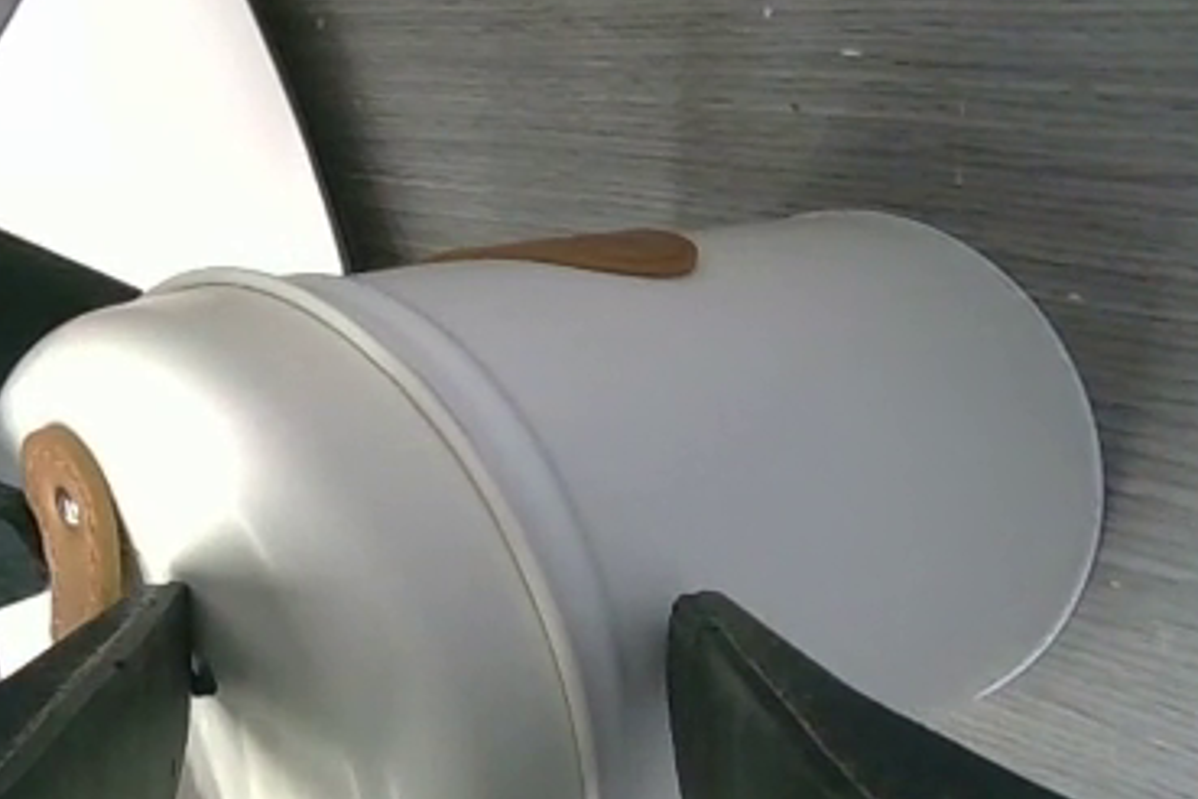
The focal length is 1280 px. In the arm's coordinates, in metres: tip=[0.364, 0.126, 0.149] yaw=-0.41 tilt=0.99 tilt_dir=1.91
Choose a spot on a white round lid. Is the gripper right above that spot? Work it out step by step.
White round lid: pixel (384, 790)
Spot straight below the gripper: (431, 609)
Error right in the image: about 0.011 m, ignoring height (the point only appears left of the landing spot because of the viewpoint)
Error up in the image: about -0.014 m
Image right, in the arm's axes = (cos(yaw), sin(yaw)) = (cos(-0.41), sin(-0.41)) = (0.917, -0.399)
Image up, in the arm's axes = (-sin(yaw), cos(yaw)) = (0.399, 0.917)
Move = error right * image right + error up * image up = 0.011 * (0.917, -0.399) + (-0.014) * (0.399, 0.917) = (0.005, -0.017) m
Goal = tip + move = (0.364, 0.126) + (0.005, -0.017) = (0.369, 0.109) m
Length of the move = sqrt(0.005^2 + (-0.017)^2) = 0.018 m
Lined up (within 0.02 m)? 0.018 < 0.02, so yes
